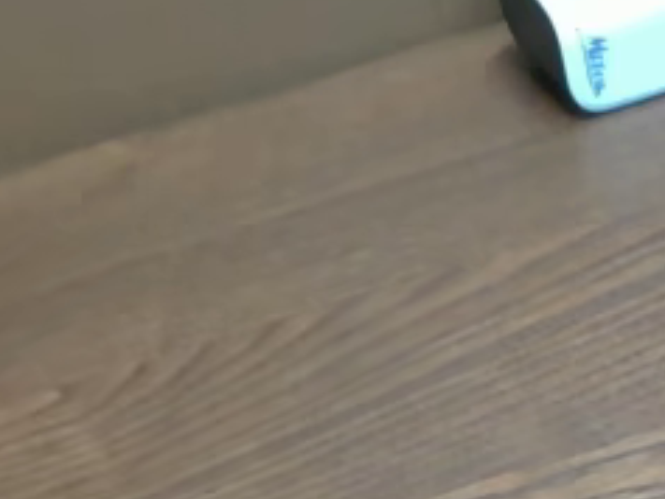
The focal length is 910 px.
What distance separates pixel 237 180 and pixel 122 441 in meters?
0.20

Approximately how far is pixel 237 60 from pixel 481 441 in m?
0.38

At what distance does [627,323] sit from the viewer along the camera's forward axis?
1.160ft

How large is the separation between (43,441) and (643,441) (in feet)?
0.77

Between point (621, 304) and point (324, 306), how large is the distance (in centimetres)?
12.6

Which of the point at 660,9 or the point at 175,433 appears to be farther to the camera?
the point at 660,9

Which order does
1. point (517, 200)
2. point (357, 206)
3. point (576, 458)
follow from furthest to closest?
point (357, 206) → point (517, 200) → point (576, 458)

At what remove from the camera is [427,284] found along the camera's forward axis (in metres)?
0.40

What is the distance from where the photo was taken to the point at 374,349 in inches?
14.91

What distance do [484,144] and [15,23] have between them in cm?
32.2

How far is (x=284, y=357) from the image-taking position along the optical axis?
387 mm

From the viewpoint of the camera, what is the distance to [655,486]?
0.29m

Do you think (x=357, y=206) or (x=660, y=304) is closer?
(x=660, y=304)

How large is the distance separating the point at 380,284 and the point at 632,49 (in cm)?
19.0

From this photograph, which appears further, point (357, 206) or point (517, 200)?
point (357, 206)

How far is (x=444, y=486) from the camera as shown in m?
0.31

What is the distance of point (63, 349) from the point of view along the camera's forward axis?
16.96 inches

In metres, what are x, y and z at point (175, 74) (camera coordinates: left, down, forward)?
(0.109, -0.122, 0.623)

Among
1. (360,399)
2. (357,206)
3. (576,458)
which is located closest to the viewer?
(576,458)

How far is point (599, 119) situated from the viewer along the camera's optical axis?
484mm

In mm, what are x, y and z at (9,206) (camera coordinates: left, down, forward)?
(206, -28, 575)

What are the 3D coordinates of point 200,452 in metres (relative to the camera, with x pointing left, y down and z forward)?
(0.051, 0.077, 0.352)

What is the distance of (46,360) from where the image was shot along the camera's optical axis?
1.405ft
